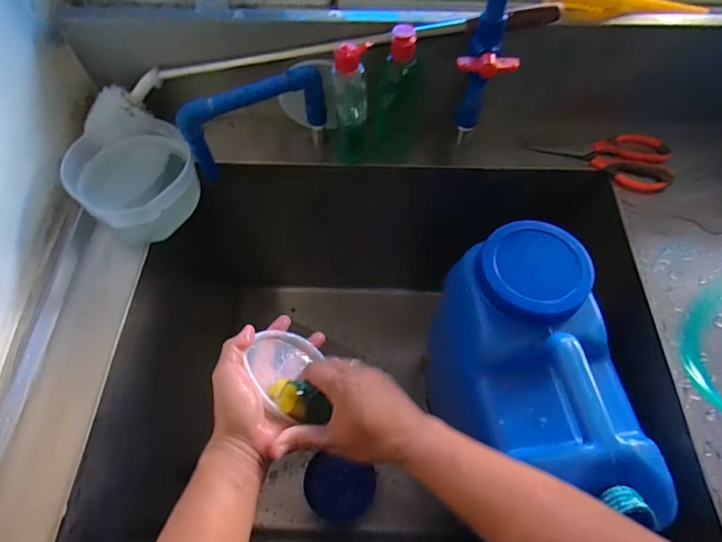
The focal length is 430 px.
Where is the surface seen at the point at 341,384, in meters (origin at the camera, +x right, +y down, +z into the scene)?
(-0.018, 0.102, 0.383)

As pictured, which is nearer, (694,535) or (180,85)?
(694,535)

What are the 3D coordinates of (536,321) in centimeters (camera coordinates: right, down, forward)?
(19.1, 5.5, 46.6)

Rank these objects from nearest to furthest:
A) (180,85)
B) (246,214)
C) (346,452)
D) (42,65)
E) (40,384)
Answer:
(346,452) < (40,384) < (42,65) < (180,85) < (246,214)

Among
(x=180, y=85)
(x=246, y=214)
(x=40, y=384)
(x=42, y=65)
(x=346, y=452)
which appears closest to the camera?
(x=346, y=452)

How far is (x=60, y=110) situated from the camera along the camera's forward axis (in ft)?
1.81

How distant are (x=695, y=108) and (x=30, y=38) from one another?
2.974 feet

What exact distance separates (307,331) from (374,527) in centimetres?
37.3

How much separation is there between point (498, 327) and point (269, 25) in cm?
44.9

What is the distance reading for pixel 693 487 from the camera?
421mm

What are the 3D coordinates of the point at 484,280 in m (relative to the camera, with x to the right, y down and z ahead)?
(0.136, 0.011, 0.473)

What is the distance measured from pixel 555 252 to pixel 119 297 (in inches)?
19.65

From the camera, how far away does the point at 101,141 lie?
53.2cm

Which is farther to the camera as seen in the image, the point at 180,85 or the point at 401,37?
the point at 180,85

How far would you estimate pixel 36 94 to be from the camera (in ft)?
1.69

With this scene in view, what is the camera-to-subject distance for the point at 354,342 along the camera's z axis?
0.88 metres

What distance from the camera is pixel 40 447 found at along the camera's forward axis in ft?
1.39

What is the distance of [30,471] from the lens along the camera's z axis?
0.41 meters

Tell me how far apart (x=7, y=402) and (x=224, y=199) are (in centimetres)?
49.9

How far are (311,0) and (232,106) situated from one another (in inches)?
7.52

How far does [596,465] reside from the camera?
37.3 cm

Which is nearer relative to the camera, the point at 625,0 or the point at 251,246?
the point at 625,0

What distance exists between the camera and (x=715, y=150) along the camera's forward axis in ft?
2.13
